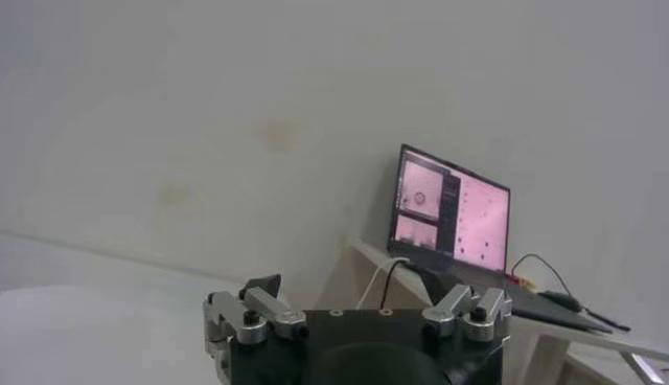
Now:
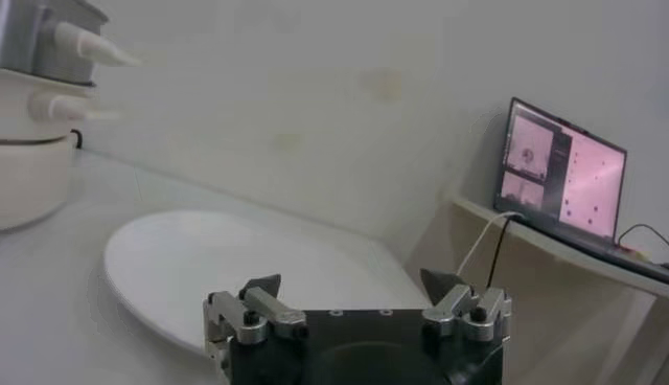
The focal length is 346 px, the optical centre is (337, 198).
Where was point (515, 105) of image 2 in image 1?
[405, 151]
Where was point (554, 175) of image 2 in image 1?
[446, 215]
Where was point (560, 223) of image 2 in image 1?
[454, 260]
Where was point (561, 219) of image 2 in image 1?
[455, 256]
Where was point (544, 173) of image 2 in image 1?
[436, 214]
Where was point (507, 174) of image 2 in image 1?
[401, 217]
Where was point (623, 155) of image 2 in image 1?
[507, 193]
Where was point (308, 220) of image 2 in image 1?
[203, 275]
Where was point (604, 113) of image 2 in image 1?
[488, 155]
